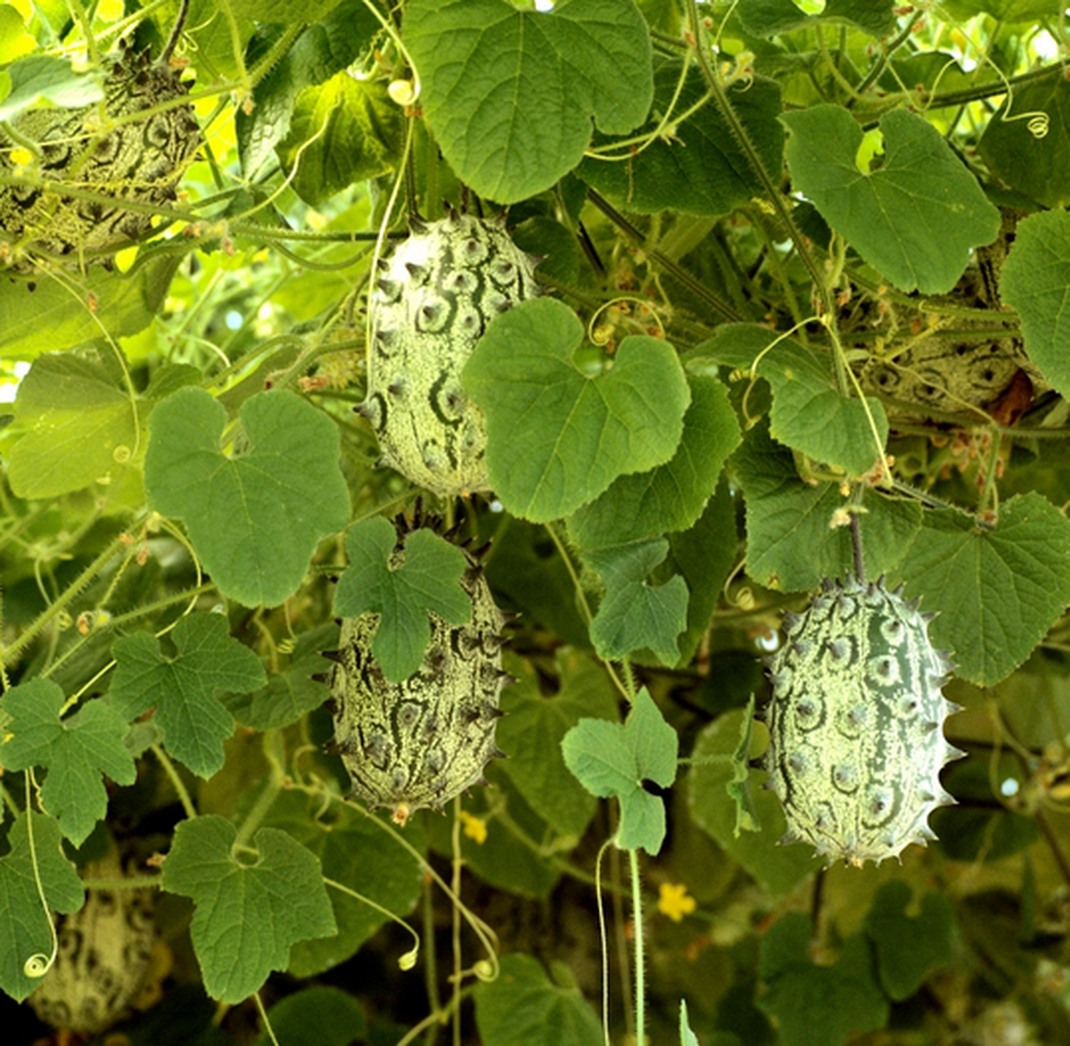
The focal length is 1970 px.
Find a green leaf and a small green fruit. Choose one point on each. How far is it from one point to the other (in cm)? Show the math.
Green leaf: at (570, 409), depth ≈ 75.3 cm
Small green fruit: at (439, 346), depth ≈ 75.3 cm
Difference across the image ≈ 5.6 cm
Depth difference = 75.3 − 75.3 = 0.0 cm
Straight-line distance = √(difference across the image² + depth difference²) = √(5.6² + 0.0²) = 5.6 cm
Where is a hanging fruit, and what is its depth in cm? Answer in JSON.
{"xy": [858, 723], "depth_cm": 72.8}
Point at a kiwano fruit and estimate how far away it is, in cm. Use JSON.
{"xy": [421, 707], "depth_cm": 80.7}
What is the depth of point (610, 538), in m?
0.798
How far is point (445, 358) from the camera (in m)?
0.752
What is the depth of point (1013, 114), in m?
0.919
